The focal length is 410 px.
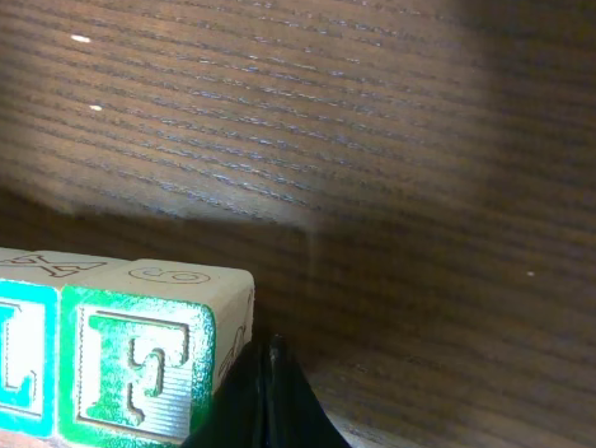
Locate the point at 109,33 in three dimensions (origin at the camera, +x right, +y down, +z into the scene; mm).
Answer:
(-46, -47, 96)

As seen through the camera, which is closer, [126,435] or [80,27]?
[126,435]

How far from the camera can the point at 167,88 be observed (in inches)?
3.78

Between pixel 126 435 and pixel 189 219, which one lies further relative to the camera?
pixel 189 219

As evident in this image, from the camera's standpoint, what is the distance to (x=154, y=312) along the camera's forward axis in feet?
0.220

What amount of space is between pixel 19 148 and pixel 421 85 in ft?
0.329

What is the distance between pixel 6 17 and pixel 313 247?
9.9 centimetres

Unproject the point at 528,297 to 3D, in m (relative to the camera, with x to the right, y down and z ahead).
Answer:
(0.047, 0.015, 0.090)

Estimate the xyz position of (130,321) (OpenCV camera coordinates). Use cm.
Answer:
(-2.9, 1.7, 6.8)

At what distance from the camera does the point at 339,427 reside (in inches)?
3.79

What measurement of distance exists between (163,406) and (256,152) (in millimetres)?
56

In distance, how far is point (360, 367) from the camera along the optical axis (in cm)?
9.5

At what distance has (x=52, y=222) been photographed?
0.102 m

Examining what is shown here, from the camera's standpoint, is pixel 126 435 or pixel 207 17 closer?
pixel 126 435

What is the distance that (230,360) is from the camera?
7.9 cm

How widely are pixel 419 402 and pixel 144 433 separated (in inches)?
2.32

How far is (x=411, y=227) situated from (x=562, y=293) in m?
0.032

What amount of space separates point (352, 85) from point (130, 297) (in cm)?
6.3

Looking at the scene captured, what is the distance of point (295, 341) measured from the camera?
9.6 cm

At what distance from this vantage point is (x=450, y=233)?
91 mm

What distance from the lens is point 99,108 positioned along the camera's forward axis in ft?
0.322
